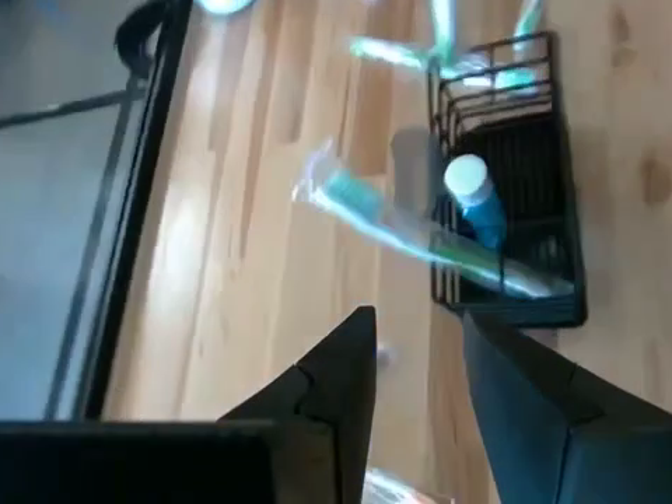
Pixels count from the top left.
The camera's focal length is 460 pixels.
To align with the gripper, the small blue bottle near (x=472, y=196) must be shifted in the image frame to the left.
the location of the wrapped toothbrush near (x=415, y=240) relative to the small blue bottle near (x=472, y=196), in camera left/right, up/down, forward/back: 0.033 metres to the left, 0.024 metres down and 0.021 metres back
